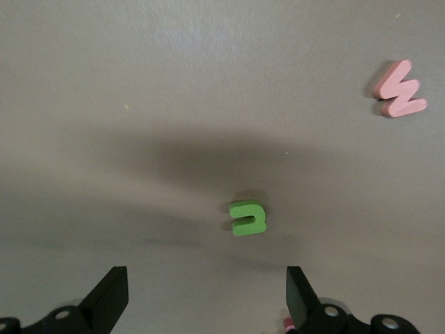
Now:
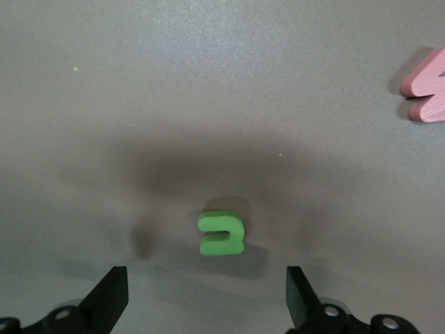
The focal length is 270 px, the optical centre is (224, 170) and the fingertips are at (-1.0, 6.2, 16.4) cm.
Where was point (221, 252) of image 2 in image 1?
[249, 232]
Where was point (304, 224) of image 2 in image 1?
[312, 206]
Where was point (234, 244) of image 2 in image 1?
[259, 225]
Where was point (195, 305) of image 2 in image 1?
[231, 276]
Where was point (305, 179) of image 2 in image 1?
[308, 170]
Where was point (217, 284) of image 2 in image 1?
[247, 257]
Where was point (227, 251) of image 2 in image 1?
[253, 231]
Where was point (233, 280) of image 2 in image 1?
[260, 254]
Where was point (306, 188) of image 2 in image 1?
[310, 177]
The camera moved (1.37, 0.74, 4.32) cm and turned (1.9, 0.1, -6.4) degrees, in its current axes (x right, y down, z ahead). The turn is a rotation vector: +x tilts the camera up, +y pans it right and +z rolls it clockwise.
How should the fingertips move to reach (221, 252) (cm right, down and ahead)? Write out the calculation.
Match in image 1: (249, 232)
Lens distortion: small
With the camera's turn undone = (249, 232) rotated by (-1.9, -0.1, 6.4) degrees = (241, 244)
Disparity in x = 241 − 221 = 20 px
Pixels from centre = 241 − 224 = 17 px
Depth = (focal length × move right − pixels from centre × move ahead) / disparity = (270 × 1.37 − 17 × 4.32) / 20 = (369.9 − 73.44) / 20 = 296.46 / 20 = 14.8 cm
Right of the camera = (x − centre x) × depth / focal length = (221 − 224) × 14.8 / 270 = -0.2 cm
Down from the camera = (y − centre y) × depth / focal length = (252 − 170) × 14.8 / 270 = 4.5 cm
From the fingertips = (right, down, depth) − fingertips = (-0.2, 4.5, 14.8) − (-1.0, 6.2, 16.4) = (0.8, -1.7, -1.6) cm
If I closed now, would that point be between the fingertips? no
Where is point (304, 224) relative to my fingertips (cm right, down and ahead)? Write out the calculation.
Match in image 1: (312, 206)
Lens distortion: small
With the camera's turn undone = (312, 206) rotated by (-1.9, -0.1, 6.4) degrees = (307, 225)
Disparity in x = 307 − 304 = 3 px, too small to triangulate
Depth ≈ 15.2 cm
Right of the camera = (x − centre x) × depth / focal length = (304 − 224) × 15.2 / 270 = 4.5 cm
Down from the camera = (y − centre y) × depth / focal length = (224 − 170) × 15.2 / 270 = 3.0 cm
From the fingertips = (right, down, depth) − fingertips = (4.5, 3.0, 15.2) − (-1.0, 6.2, 16.4) = (5.5, -3.2, -1.2) cm
If I closed now, would that point be between the fingertips? no
